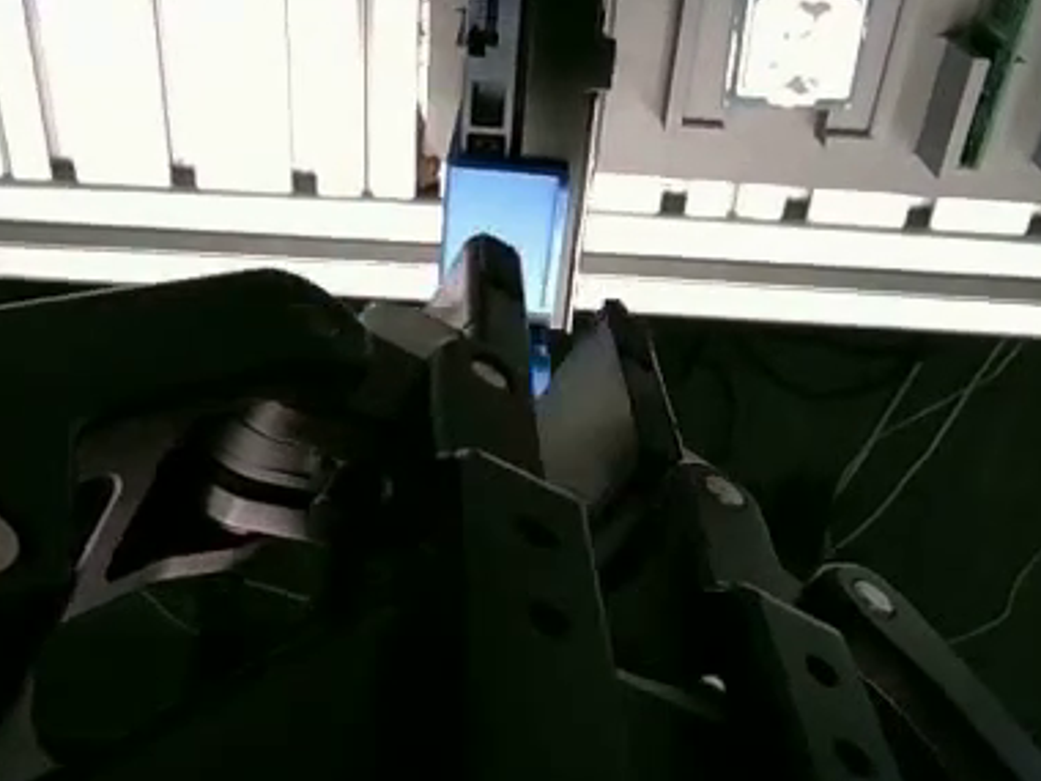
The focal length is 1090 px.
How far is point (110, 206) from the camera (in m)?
0.36
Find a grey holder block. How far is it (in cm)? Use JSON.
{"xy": [965, 72], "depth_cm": 29.6}
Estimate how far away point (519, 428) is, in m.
0.12
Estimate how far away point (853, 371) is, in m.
1.35
